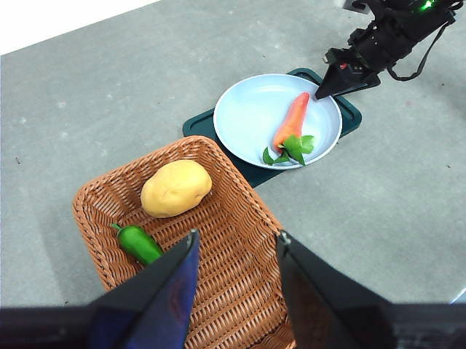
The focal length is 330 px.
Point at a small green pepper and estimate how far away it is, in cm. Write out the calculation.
Pixel: (138, 243)
Edge pixels: (125, 251), (144, 231)
Size in the image = √((144 − 125)² + (251 − 231)²) = 28 px
True size ≈ 3.2 cm
Distance = focal length × true size ÷ size in the image = 330 × 3.2 ÷ 28 = 37.7 cm
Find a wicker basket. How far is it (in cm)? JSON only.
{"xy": [241, 239], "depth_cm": 43.3}
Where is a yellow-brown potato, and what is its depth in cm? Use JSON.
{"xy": [175, 188], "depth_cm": 40.5}
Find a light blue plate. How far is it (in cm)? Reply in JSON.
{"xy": [247, 116], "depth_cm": 56.0}
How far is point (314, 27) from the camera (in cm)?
70.8
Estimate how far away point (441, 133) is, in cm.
54.6
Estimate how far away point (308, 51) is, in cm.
66.4
